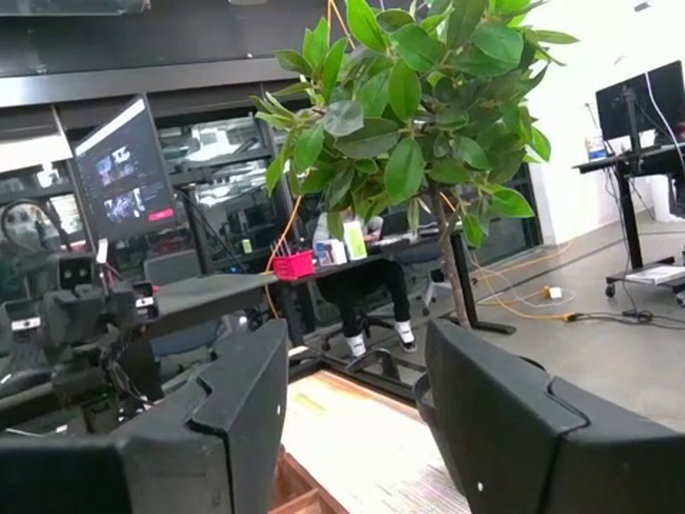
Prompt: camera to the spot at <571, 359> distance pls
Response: That's 2649 mm.

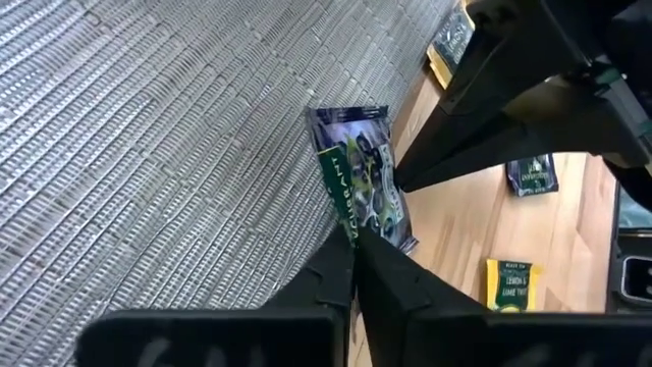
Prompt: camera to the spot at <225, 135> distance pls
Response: That's 103 mm.

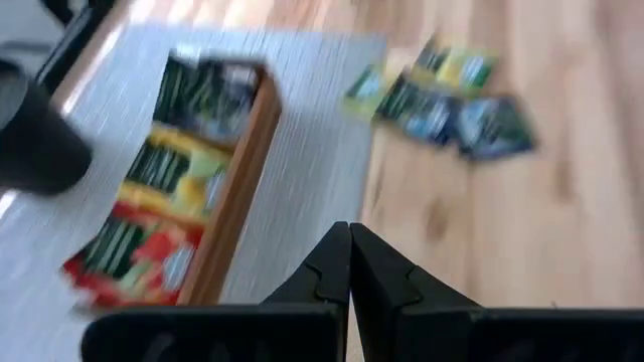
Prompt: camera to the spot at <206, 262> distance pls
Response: That's 255 mm.

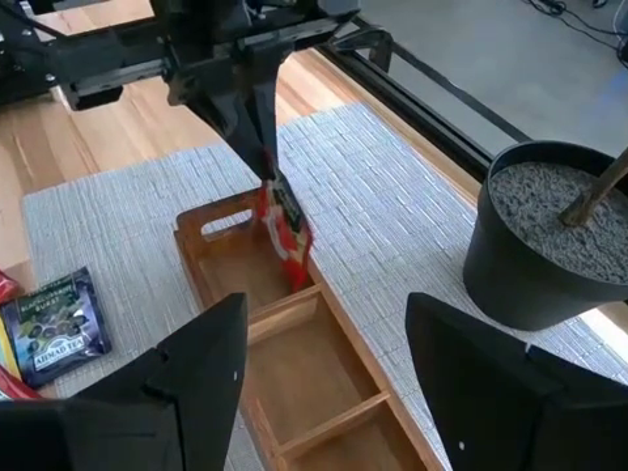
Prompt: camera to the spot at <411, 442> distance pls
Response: That's 217 mm.

